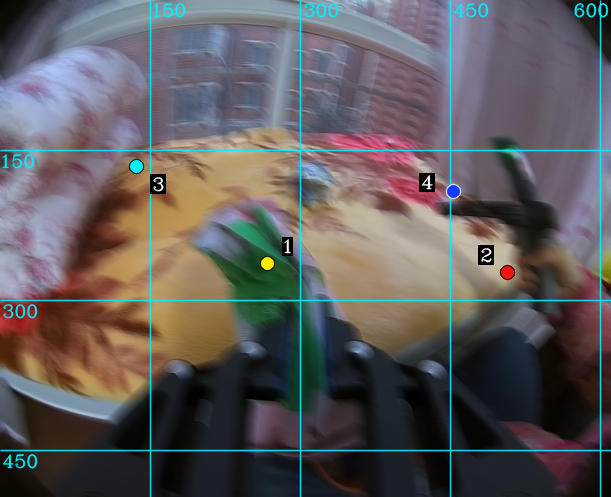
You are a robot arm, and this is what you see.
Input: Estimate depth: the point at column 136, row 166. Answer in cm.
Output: Its depth is about 40.4 cm.
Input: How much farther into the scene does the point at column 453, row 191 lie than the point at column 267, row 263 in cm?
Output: Something like 53.4 cm.
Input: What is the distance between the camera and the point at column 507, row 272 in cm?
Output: The depth is 34.1 cm.
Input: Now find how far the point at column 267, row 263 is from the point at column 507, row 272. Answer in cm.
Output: Around 47.3 cm, point to point.
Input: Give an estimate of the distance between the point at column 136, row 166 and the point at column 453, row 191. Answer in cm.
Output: approx 91.6 cm
